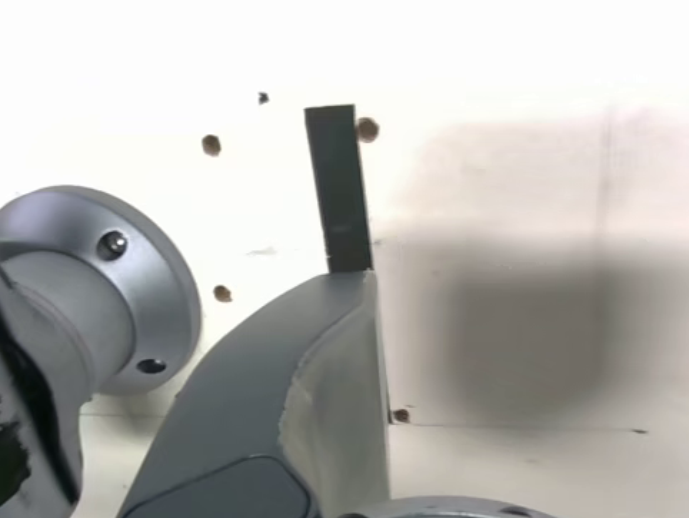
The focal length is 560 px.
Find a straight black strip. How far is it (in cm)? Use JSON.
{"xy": [332, 125], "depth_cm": 21.4}
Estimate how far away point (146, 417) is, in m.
0.31
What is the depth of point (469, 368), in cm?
25.7
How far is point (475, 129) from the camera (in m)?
0.21
